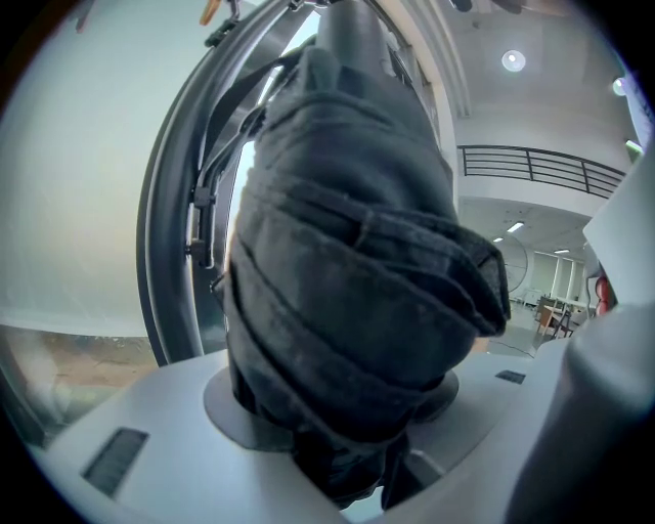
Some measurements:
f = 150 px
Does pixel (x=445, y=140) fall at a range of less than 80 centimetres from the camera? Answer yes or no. No
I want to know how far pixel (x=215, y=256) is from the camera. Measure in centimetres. About 30.8 centimetres
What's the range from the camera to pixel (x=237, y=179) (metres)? About 0.314 metres
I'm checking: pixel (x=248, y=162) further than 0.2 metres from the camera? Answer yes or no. Yes
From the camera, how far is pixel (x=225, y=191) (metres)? About 0.295 metres
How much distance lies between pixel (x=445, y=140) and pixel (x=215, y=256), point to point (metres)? About 3.194 metres
